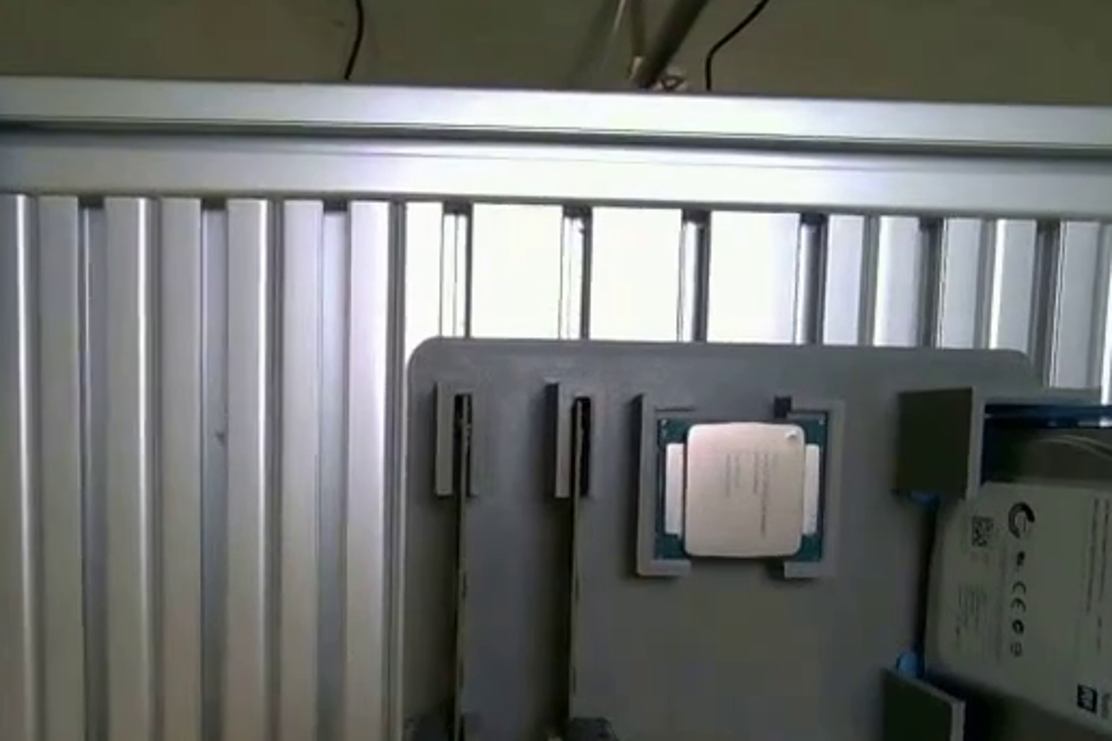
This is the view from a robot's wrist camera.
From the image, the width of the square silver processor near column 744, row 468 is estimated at four centimetres.
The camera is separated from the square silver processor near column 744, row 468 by twenty-six centimetres.
